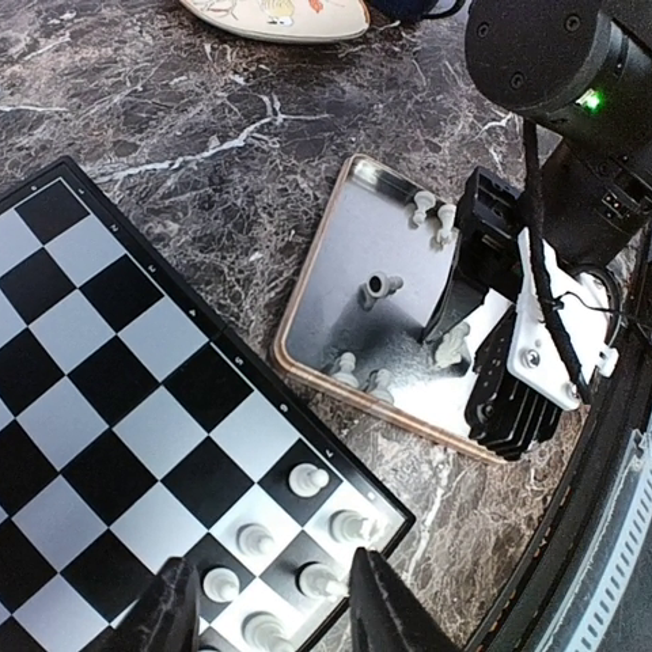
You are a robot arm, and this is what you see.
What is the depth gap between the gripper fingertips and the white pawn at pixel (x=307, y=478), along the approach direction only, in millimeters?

102 millimeters.

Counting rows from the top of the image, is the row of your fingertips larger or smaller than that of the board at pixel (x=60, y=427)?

Larger.

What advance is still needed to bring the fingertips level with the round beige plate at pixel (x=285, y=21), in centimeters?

37.5 centimeters.

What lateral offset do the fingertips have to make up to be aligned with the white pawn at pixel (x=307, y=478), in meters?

0.017 meters to the right.

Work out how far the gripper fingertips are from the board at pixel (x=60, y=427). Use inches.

5.4 inches.

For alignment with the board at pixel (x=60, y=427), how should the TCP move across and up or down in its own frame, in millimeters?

95 millimeters to the left, then 32 millimeters down.

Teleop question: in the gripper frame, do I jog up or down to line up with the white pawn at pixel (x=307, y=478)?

Down.

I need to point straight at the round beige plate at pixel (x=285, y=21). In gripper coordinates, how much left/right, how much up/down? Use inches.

0.6 inches to the right, then 7.6 inches up.

